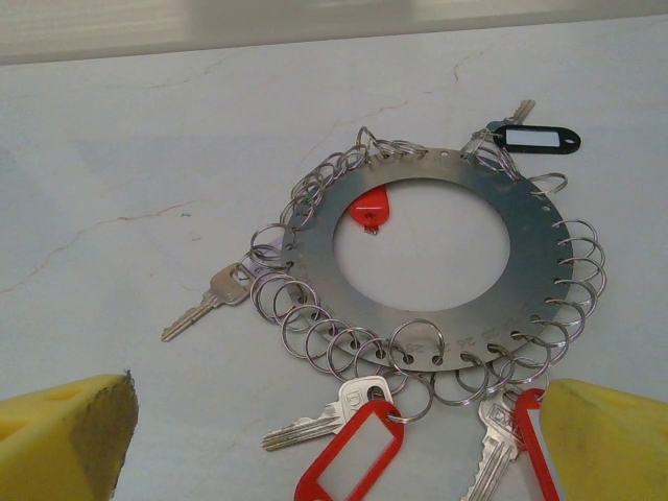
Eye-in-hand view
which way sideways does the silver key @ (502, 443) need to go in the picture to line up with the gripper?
Left.
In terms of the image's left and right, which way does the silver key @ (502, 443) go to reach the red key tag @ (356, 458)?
Left.
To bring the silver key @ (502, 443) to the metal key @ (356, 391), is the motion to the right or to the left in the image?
Left.
